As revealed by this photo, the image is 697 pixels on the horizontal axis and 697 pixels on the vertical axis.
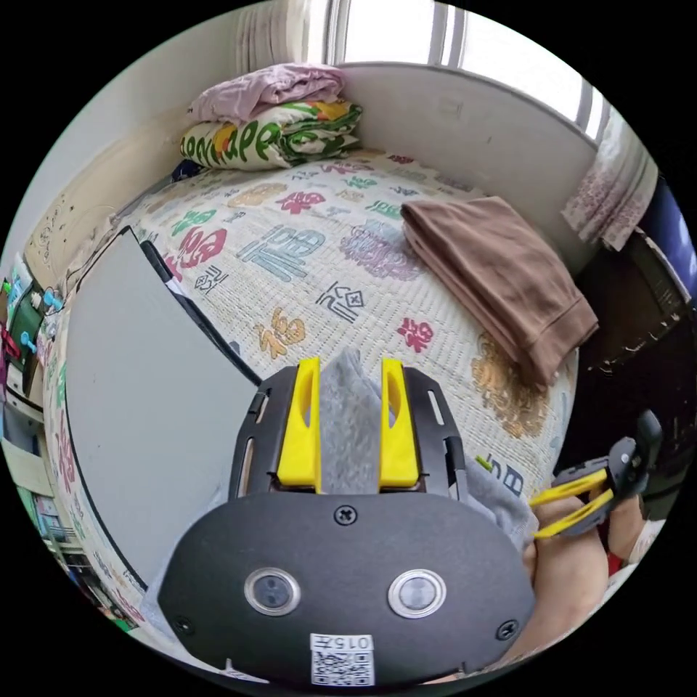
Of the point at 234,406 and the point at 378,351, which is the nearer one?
the point at 234,406

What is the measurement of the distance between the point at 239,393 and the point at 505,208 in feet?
2.233

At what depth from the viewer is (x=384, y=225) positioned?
16.75 inches

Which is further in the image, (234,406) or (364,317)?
(364,317)

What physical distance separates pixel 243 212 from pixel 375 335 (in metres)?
0.543

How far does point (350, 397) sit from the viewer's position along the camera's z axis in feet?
0.752

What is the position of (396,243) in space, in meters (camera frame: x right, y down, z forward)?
(0.095, -0.239, 0.391)

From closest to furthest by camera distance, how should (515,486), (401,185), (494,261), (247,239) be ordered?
(515,486) → (494,261) → (247,239) → (401,185)

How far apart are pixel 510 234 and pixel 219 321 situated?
589 millimetres

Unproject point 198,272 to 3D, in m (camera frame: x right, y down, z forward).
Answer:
(-0.323, -0.175, 0.337)

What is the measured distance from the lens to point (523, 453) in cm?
21.8

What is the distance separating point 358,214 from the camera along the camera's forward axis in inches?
17.52

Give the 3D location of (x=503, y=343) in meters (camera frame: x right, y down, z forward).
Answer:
(0.251, -0.020, 0.284)

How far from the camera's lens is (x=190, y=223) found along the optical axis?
17.41 inches

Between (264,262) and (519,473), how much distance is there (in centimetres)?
55.8

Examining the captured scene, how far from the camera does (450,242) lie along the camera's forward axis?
315 millimetres

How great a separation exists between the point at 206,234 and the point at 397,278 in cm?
50.7

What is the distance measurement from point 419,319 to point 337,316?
12.5cm

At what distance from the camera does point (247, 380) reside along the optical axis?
0.752 ft

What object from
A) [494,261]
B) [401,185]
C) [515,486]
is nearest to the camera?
[515,486]

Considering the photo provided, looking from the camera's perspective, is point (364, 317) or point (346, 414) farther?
point (364, 317)

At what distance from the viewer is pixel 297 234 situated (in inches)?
15.50

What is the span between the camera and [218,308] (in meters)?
0.296
